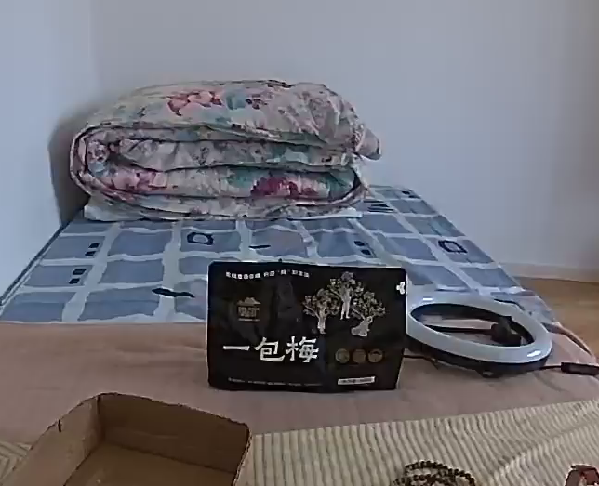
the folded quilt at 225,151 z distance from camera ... 136.0 cm
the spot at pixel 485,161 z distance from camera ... 195.5 cm
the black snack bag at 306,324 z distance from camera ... 66.2 cm
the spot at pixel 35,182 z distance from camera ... 115.0 cm
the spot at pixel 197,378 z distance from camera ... 67.4 cm
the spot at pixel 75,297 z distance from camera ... 91.7 cm
